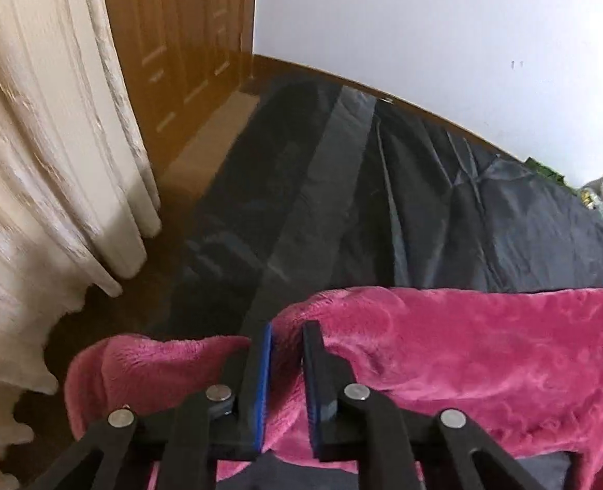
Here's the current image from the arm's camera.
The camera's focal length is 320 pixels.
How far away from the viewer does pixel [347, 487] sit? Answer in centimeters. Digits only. 20.9
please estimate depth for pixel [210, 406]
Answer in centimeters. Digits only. 6.9
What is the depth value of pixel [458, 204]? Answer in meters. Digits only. 0.398
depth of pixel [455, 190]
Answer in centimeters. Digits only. 41.2
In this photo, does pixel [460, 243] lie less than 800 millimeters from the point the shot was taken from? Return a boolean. True
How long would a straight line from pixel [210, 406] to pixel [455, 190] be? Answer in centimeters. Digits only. 43.5
